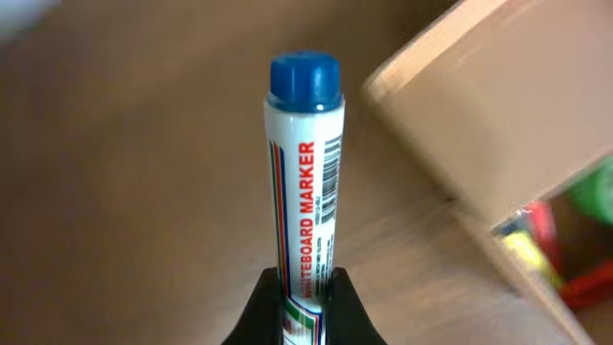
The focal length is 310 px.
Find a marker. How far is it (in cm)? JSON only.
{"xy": [305, 102], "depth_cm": 5.8}
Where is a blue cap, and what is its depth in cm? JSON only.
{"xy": [305, 71], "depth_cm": 5.6}
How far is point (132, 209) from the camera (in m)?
0.365
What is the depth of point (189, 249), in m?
0.362
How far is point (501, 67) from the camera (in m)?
0.234
